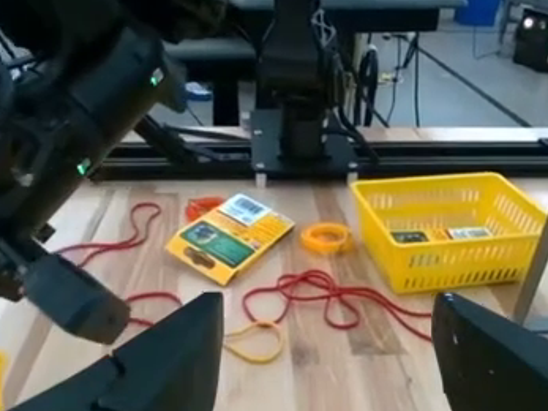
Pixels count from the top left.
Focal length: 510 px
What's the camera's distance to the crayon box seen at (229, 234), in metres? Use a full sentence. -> Looking through the camera, the crayon box seen at (229, 234) is about 0.472 metres away.
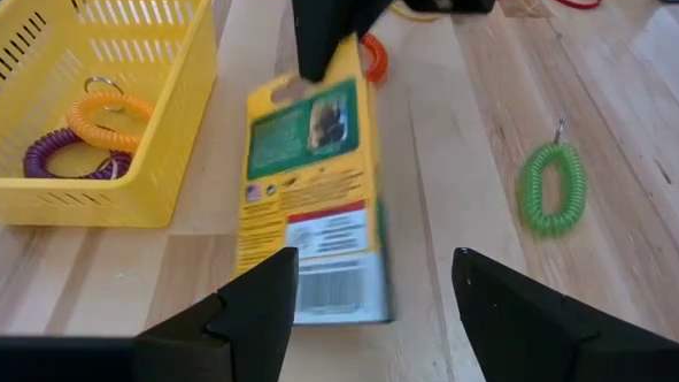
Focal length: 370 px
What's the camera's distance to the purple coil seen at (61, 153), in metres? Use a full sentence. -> Looking through the camera, the purple coil seen at (61, 153) is about 0.213 metres away.
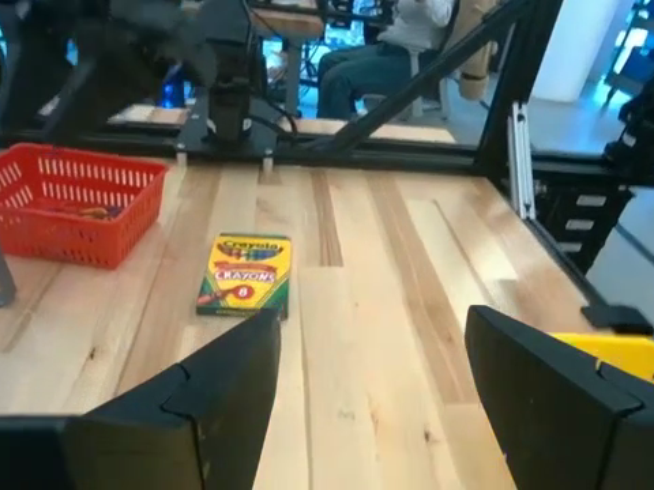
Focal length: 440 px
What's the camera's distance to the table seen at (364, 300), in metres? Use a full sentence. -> Looking through the camera, the table seen at (364, 300) is about 0.383 metres away.
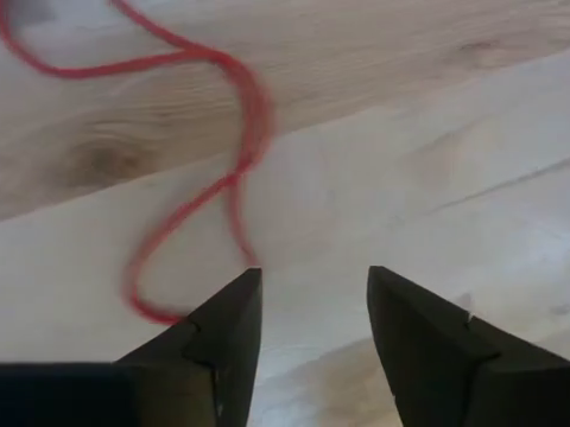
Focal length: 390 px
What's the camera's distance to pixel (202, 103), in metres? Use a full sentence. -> Looking through the camera, pixel (202, 103) is about 0.112 metres away.
